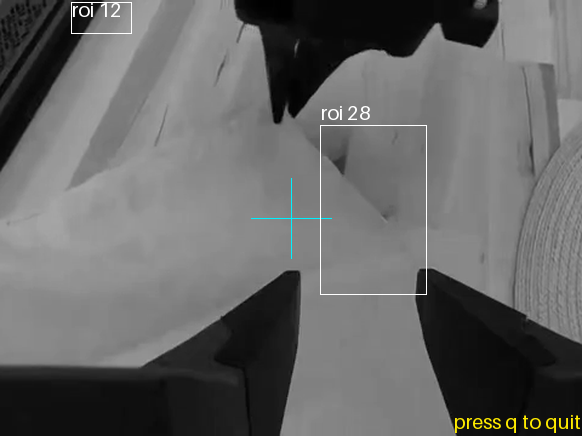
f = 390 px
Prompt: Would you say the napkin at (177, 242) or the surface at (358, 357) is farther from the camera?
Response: napkin at (177, 242)

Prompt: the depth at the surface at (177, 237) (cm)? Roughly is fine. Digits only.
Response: 24

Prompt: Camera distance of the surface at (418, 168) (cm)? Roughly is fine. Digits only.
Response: 24

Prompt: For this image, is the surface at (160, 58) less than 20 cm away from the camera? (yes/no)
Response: no

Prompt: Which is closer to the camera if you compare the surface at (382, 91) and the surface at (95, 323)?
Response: surface at (95, 323)

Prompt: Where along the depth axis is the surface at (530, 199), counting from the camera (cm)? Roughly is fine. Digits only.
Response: 22

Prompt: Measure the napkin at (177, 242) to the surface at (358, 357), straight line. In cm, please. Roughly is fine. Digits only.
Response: 12

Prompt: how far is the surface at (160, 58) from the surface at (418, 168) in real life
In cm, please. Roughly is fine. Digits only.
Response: 21

